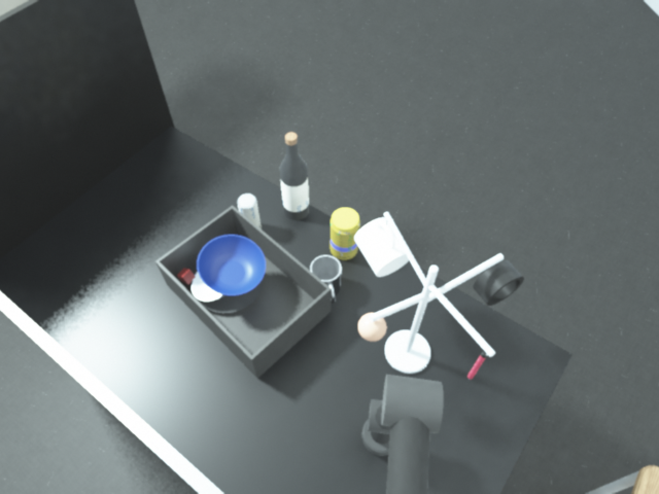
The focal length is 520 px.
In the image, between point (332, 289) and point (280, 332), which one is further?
point (332, 289)

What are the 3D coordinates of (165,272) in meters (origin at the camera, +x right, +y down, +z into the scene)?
(-0.419, 0.064, 1.295)

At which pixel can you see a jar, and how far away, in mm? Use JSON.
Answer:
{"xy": [344, 233], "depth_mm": 1352}

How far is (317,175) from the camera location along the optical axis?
9.038 feet

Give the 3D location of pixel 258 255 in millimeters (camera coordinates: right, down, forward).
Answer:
(-185, 23, 1340)

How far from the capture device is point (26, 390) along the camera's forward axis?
2.070 m

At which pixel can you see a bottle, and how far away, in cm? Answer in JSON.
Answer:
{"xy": [293, 181], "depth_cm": 139.8}

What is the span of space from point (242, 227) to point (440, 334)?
23.96 inches

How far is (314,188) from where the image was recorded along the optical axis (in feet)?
8.861

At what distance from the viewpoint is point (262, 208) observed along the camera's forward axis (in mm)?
1564

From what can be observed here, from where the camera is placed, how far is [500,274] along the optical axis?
111.2 centimetres

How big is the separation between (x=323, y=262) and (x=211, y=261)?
0.974 feet

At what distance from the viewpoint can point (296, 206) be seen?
1485mm

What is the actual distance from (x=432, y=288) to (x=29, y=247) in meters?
1.184

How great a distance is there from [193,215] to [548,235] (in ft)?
5.801

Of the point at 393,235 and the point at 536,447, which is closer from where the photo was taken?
the point at 393,235

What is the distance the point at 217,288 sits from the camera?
1.296 meters

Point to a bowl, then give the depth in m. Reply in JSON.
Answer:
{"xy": [231, 265], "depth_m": 1.351}

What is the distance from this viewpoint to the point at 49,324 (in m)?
1.336

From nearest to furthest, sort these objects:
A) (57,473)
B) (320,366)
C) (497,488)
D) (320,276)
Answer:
(497,488) → (320,366) → (320,276) → (57,473)
